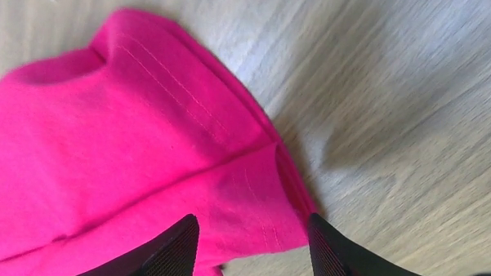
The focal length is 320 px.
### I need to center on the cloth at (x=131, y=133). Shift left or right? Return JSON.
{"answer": "left"}

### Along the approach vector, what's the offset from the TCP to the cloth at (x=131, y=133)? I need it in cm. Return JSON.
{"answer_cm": 3.8}

